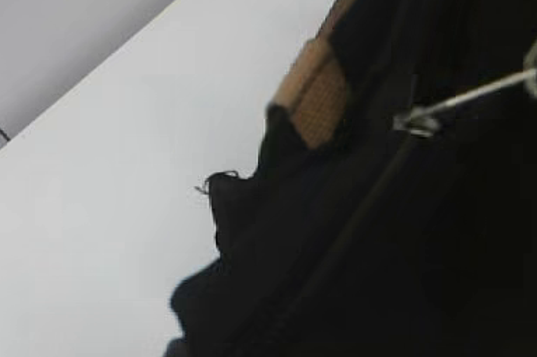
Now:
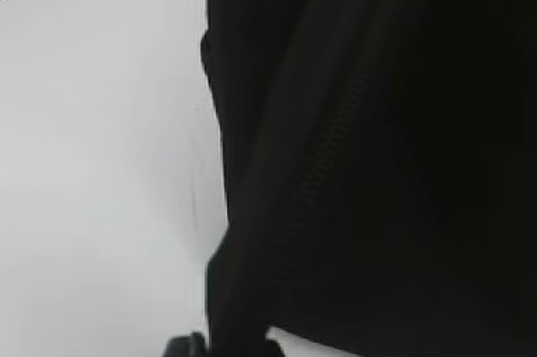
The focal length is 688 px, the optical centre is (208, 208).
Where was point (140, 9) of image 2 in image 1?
[164, 126]
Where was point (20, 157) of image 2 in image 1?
[57, 268]
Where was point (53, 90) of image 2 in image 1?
[87, 204]
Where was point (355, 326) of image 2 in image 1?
out of view
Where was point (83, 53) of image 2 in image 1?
[113, 169]
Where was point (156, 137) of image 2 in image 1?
[182, 246]
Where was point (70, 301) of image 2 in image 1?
out of view
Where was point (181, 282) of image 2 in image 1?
out of view
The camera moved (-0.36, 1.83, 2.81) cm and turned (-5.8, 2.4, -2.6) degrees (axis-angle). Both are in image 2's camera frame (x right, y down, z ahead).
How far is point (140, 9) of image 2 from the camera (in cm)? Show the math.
In image 1: (164, 126)
Lens distortion: small
With the camera's turn undone = (164, 126) rotated by (5.8, -2.4, 2.6) degrees = (139, 51)
Shift in y = 51 - 9 = 42 px
Pixels from centre = 51 - 208 = -157 px
Depth = (focal length × move down - pixels from centre × move ahead) / shift = (688 × 1.83 - (-157) × 2.81) / 42 = (1259.04 - (-441.17)) / 42 = 1700.21 / 42 = 40.5 cm
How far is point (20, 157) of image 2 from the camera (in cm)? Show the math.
In image 1: (57, 268)
Lens distortion: small
With the camera's turn undone = (57, 268) rotated by (5.8, -2.4, 2.6) degrees = (26, 191)
Shift in y = 191 - 157 = 34 px
Pixels from centre = 191 - 208 = -17 px
Depth = (focal length × move down - pixels from centre × move ahead) / shift = (688 × 1.83 - (-17) × 2.81) / 34 = (1259.04 - (-47.77)) / 34 = 1306.81 / 34 = 38.4 cm
